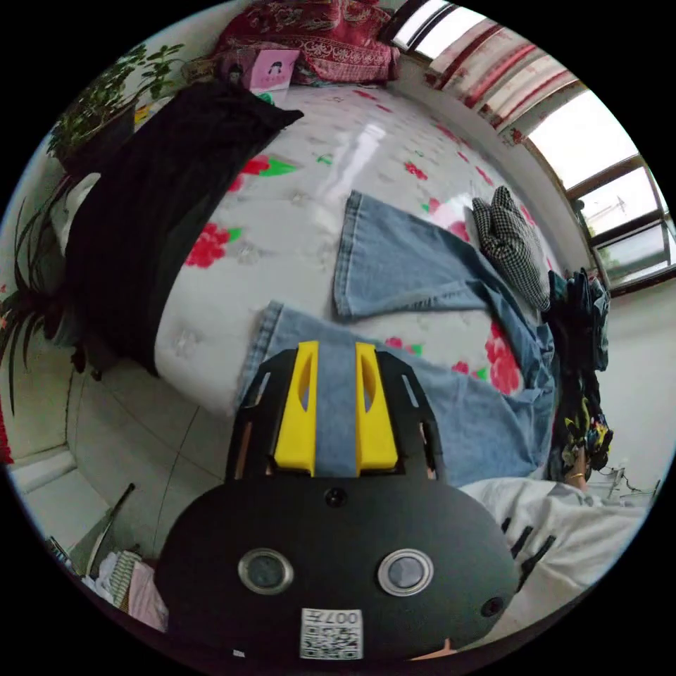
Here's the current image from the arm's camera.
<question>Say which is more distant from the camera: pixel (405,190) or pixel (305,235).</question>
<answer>pixel (405,190)</answer>
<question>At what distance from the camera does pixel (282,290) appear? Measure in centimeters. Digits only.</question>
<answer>21.3</answer>
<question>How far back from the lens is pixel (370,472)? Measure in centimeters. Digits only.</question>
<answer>6.1</answer>
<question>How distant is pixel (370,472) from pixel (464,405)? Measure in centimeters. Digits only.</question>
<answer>28.4</answer>
